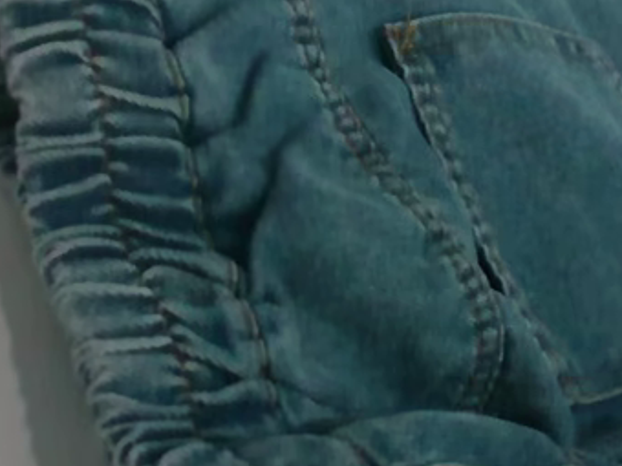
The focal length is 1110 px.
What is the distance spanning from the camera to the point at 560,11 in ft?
1.26

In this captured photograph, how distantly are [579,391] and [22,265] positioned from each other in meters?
0.15

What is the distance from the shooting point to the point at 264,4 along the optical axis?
0.28 metres

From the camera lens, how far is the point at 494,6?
352 millimetres

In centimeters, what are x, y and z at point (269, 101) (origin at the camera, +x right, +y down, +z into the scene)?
(-1.0, -3.2, 27.1)

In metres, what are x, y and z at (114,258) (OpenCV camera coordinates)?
(-0.040, 0.005, 0.230)

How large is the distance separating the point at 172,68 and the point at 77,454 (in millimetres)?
87

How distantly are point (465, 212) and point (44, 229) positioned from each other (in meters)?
0.12

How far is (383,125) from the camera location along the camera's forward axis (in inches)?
11.74

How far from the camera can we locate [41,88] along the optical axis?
0.762 ft

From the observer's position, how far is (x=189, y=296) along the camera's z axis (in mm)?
233

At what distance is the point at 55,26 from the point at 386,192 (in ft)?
0.29

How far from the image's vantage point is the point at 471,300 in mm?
262

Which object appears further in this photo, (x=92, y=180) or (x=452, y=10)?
(x=452, y=10)

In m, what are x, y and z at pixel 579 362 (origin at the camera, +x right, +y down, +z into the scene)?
(0.075, 0.037, 0.310)

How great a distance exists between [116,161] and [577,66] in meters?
0.19

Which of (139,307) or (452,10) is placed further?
(452,10)

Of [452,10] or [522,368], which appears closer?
[522,368]

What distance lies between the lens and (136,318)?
0.23 m

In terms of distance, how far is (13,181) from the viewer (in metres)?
0.24
